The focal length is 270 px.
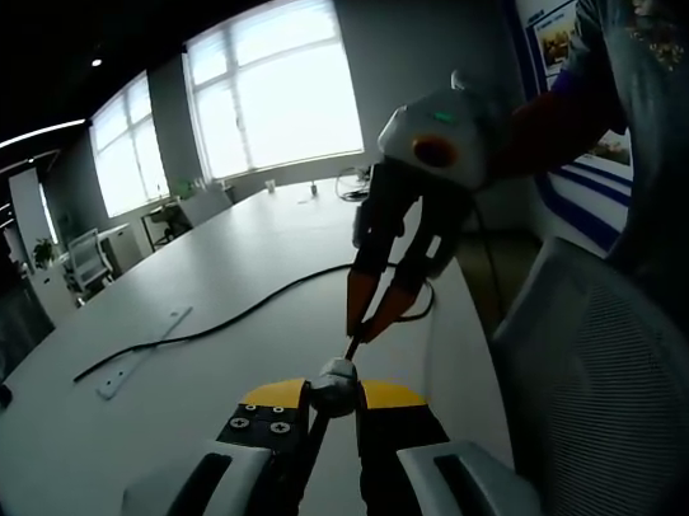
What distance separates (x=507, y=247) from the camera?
2206mm

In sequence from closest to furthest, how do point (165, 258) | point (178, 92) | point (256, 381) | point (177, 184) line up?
point (256, 381), point (165, 258), point (178, 92), point (177, 184)

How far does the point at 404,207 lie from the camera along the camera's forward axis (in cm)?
20.2

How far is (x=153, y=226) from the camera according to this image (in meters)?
2.884

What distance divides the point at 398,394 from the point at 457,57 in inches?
99.57

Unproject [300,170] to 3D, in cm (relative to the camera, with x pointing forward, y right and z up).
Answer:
(245.3, -41.3, 83.4)

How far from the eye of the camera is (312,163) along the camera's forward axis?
239.9 centimetres

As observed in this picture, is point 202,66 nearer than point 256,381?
No

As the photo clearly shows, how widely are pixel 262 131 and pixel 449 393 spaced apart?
8.914 feet

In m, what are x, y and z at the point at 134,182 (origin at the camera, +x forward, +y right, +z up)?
(2.985, -3.111, 1.149)

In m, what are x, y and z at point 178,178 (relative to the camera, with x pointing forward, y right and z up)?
(2.756, -2.030, 0.992)

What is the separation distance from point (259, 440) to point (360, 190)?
4.403 ft

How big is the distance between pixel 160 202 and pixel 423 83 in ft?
11.237

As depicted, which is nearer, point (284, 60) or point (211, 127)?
point (284, 60)

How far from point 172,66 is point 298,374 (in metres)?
3.619

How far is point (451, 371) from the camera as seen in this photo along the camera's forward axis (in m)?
0.290

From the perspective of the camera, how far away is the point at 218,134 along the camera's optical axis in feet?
8.141

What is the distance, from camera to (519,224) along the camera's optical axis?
7.399 ft

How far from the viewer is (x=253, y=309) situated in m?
0.493

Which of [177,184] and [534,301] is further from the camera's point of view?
[177,184]

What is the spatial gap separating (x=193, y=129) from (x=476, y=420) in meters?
3.304

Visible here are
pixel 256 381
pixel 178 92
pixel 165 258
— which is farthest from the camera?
pixel 178 92

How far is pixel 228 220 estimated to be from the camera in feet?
4.260
